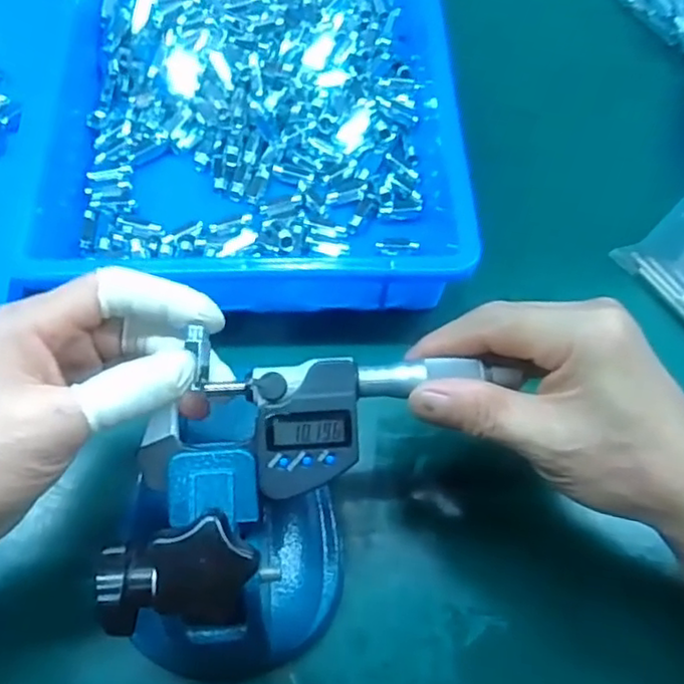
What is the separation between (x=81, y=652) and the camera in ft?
1.052

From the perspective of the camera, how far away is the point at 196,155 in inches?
17.48

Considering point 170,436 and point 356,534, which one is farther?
point 356,534

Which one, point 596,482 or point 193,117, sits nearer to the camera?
point 596,482

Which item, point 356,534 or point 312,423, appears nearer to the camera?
point 312,423

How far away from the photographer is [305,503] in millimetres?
338

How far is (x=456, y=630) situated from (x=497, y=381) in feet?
0.429

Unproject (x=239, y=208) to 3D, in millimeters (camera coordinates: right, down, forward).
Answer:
(-64, -84, 427)

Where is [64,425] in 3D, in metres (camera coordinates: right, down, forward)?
(-0.103, 0.031, 0.251)

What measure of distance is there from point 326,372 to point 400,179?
7.88 inches

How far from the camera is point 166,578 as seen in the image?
0.817 feet

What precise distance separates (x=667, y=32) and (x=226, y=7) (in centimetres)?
34.3

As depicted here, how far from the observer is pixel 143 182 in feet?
1.425

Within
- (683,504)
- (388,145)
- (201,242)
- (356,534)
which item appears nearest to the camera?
(683,504)

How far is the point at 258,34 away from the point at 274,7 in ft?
0.080

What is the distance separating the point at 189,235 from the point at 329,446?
195 millimetres

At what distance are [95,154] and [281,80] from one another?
13.1 cm

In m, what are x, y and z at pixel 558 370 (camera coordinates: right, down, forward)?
(0.088, 0.011, 0.270)

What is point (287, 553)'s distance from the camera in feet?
1.044

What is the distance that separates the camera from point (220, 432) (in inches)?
11.87

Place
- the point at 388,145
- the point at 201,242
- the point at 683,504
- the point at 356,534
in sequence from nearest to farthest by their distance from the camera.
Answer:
the point at 683,504 < the point at 356,534 < the point at 201,242 < the point at 388,145

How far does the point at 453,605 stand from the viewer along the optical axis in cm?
33.5

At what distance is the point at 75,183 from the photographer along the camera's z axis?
42.5cm
